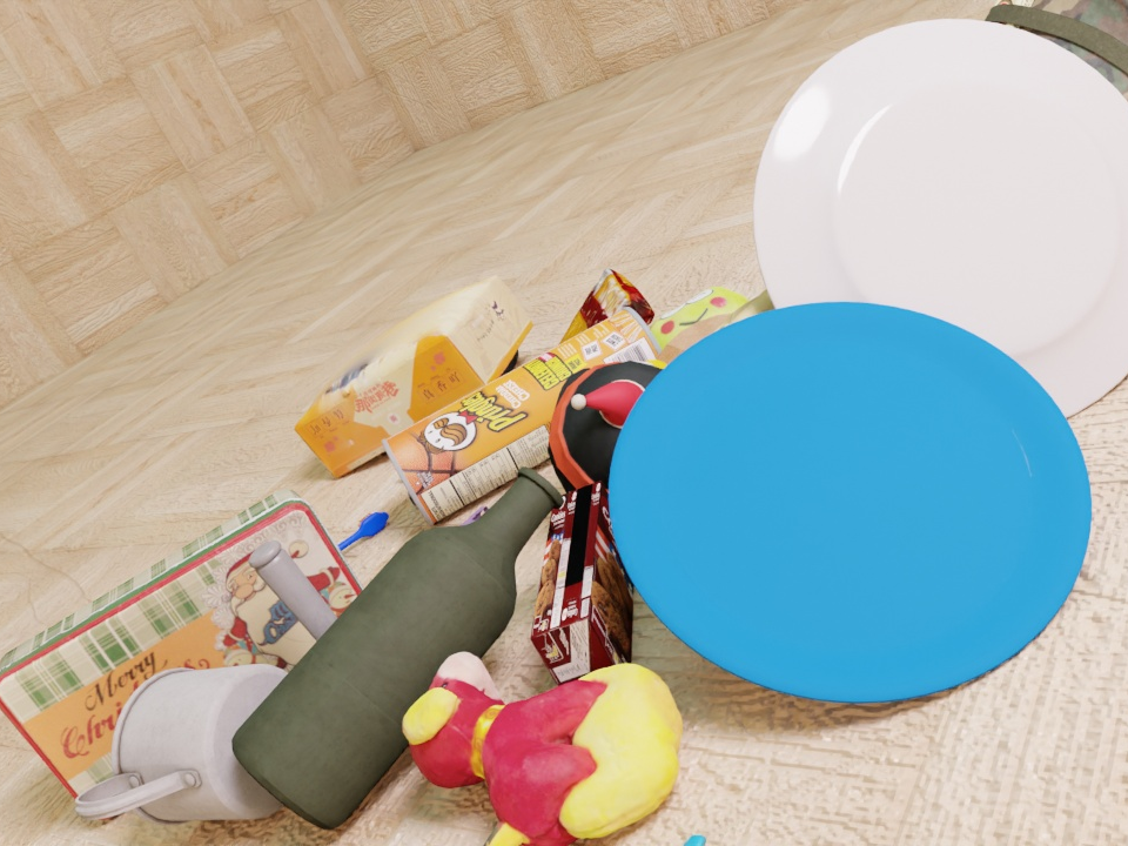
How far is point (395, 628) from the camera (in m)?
0.534
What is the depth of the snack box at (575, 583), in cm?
59.7
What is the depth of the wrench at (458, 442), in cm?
97.5
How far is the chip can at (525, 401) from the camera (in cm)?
83.1
